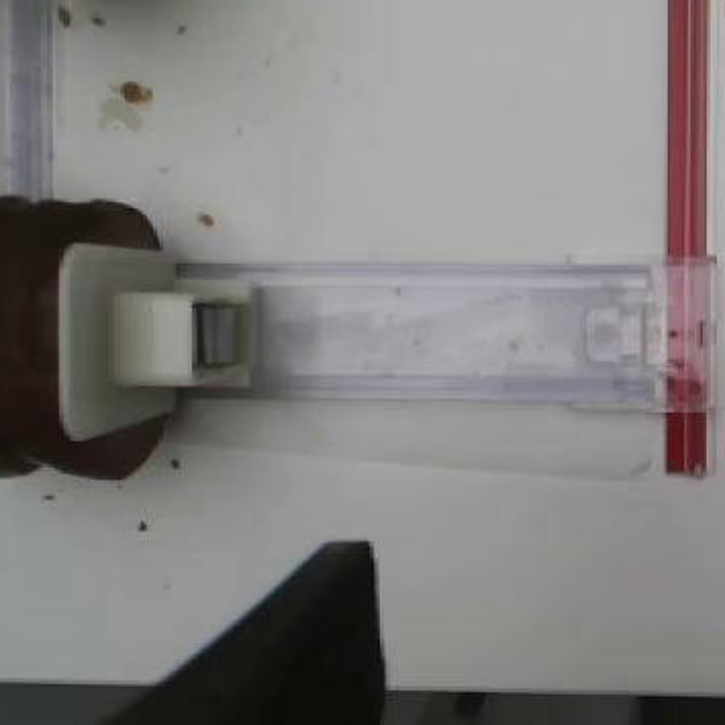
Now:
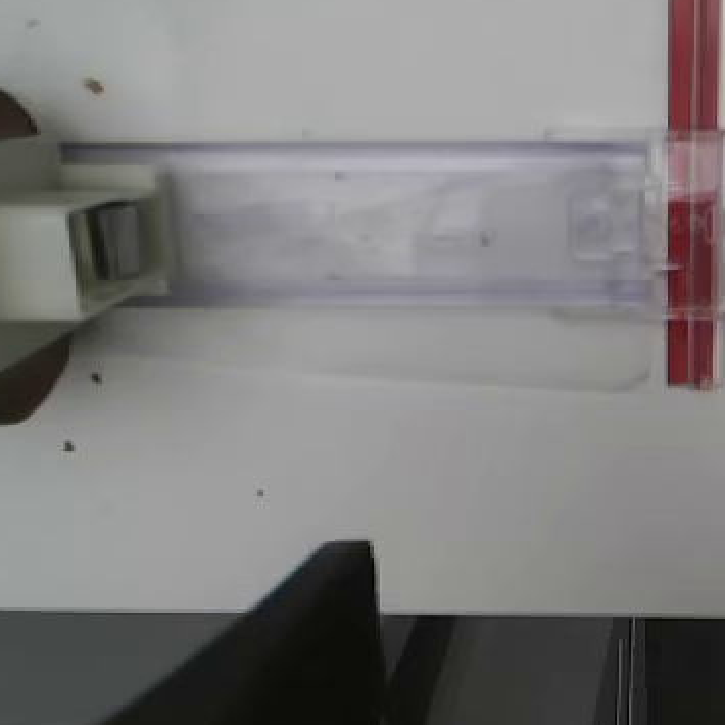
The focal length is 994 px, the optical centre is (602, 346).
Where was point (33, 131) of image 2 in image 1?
[158, 248]
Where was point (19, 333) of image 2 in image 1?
[134, 401]
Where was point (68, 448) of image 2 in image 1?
[143, 528]
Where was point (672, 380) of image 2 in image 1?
[671, 469]
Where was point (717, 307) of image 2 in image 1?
[709, 402]
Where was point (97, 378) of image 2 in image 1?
[176, 464]
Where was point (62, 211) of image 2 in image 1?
[187, 297]
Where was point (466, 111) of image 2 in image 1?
[504, 241]
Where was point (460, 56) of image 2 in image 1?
[501, 198]
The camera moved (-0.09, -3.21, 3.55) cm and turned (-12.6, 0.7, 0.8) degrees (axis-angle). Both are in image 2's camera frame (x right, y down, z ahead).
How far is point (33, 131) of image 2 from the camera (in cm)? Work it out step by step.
Same point in image 1: (158, 248)
Lens distortion: too large to triangulate
Estimated depth ≈ 18.8 cm
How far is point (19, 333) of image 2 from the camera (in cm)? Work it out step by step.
Same point in image 1: (134, 401)
Lens distortion: small
Corrected for the turn = (134, 401) rotated by (12.6, -0.7, -0.8) degrees = (113, 187)
Parallax in y = 187 - 333 = -146 px
Pixels from centre = 187 - 346 = -159 px
Depth = (focal length × move down - pixels from centre × move ahead) / parallax = (994 × (-3.21) - (-159) × 3.55) / (-146) = (-3190.74 - (-564.45)) / (-146) = -2626.29 / (-146) = 18.0 cm
